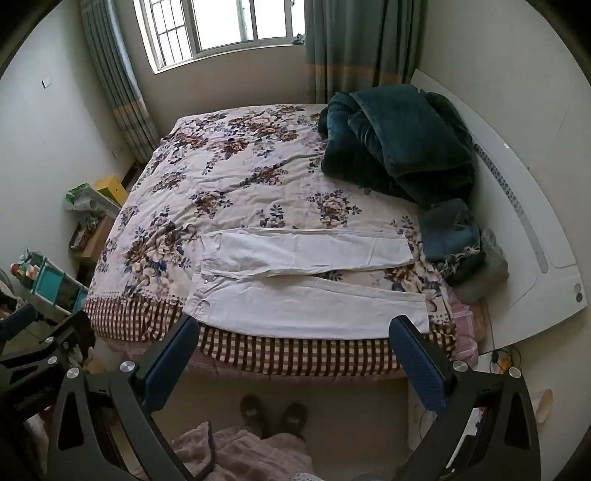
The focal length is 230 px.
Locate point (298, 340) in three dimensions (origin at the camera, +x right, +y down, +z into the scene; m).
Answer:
(0.012, 0.298, 0.722)

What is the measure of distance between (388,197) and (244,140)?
37.37 inches

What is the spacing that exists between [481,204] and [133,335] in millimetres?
1667

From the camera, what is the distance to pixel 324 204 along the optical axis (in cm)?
103.3

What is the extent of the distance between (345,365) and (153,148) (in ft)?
8.684

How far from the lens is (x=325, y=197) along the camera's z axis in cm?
105.8

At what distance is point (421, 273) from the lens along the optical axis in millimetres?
832

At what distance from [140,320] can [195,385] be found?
0.584 m

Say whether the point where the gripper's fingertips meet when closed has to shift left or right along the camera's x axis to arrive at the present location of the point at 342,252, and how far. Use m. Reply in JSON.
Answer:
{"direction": "right", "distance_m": 0.192}

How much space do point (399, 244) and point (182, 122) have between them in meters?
1.927

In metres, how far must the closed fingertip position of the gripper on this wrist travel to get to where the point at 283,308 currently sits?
0.678

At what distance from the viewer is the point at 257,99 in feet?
5.632

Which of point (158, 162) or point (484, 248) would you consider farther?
point (158, 162)

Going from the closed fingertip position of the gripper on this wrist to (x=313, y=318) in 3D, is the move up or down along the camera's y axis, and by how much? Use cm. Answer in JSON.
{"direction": "down", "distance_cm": 19.5}

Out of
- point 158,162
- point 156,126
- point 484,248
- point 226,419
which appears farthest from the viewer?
point 156,126

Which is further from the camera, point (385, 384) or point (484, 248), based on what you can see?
point (385, 384)

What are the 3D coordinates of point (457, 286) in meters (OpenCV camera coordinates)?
(0.701, 0.151, 0.785)

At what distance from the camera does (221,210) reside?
1032 mm

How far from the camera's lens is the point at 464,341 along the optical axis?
66.8 centimetres

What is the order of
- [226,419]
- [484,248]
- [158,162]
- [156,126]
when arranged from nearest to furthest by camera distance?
[484,248] → [226,419] → [158,162] → [156,126]

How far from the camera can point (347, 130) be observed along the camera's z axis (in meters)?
1.018

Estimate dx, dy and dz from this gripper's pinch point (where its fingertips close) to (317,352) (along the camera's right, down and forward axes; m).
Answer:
(0.073, 0.300, 0.572)

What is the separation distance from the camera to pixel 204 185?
113.0 centimetres

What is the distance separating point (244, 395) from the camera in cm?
103.9

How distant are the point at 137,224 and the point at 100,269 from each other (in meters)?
0.344

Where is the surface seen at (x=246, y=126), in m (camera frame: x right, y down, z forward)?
(-0.342, -0.887, 1.419)
